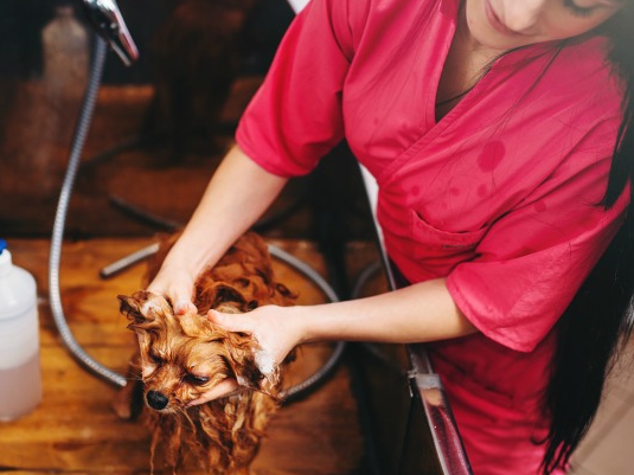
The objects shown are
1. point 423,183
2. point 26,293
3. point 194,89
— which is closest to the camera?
point 423,183

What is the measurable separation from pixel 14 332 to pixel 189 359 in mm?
484

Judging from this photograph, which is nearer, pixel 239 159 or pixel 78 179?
pixel 239 159

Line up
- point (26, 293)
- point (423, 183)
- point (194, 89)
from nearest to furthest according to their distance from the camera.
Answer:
point (423, 183) < point (26, 293) < point (194, 89)

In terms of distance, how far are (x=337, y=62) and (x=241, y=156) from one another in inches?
8.3

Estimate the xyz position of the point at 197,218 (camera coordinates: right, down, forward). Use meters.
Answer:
(-0.17, -0.03, 1.19)

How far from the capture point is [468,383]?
4.08ft

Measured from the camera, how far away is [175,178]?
1811 mm

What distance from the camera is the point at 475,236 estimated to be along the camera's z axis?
106 cm

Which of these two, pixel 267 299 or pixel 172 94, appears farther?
pixel 172 94

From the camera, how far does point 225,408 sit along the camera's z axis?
1.09 m

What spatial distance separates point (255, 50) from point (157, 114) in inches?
10.0

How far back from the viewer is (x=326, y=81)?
3.68 feet

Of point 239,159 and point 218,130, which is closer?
point 239,159

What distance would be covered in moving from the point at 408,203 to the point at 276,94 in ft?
0.82

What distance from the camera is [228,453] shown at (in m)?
1.17

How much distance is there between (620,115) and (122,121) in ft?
3.59

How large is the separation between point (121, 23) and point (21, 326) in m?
0.53

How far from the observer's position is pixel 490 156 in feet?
3.31

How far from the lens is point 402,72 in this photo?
1.05 meters

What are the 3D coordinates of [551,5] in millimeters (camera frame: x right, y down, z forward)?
(240, -238, 864)

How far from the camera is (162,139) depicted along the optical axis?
176cm

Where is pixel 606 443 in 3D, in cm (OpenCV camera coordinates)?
(76, 54, 224)
